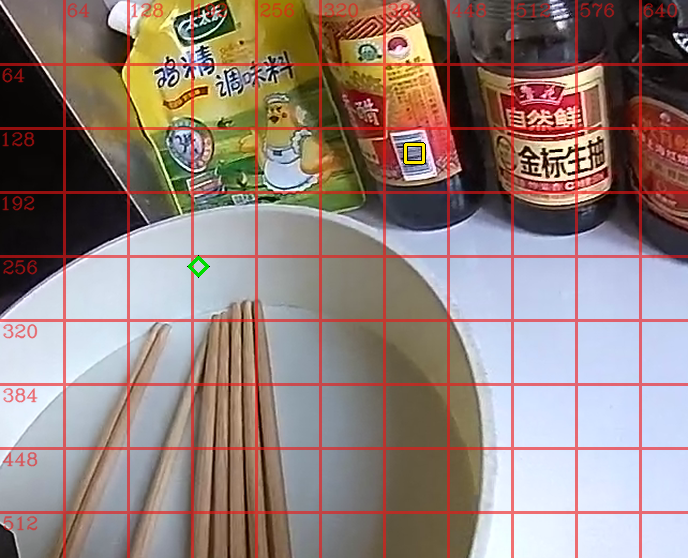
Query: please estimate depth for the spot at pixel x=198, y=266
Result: Somewhere near 32.3 cm.
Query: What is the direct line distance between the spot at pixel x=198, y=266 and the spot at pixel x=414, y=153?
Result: My estimate is 12.2 cm.
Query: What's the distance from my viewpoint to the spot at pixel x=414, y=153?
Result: It's about 33.4 cm away.
